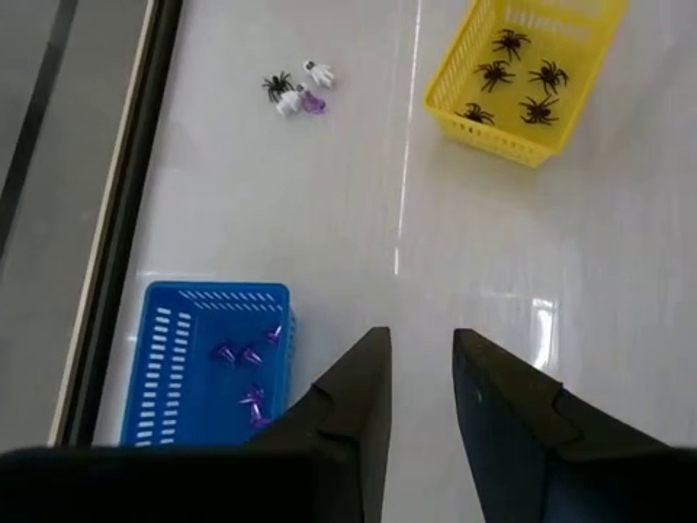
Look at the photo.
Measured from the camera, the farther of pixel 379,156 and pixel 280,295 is pixel 379,156.
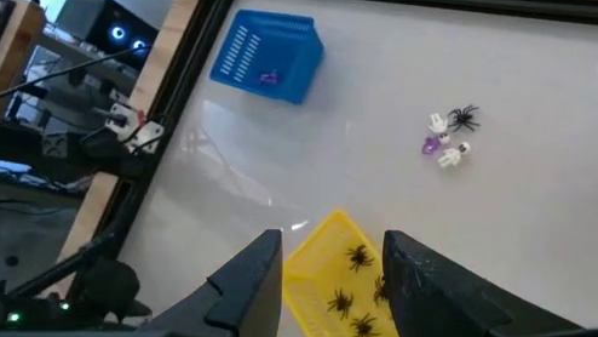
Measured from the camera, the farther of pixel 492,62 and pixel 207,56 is pixel 207,56.
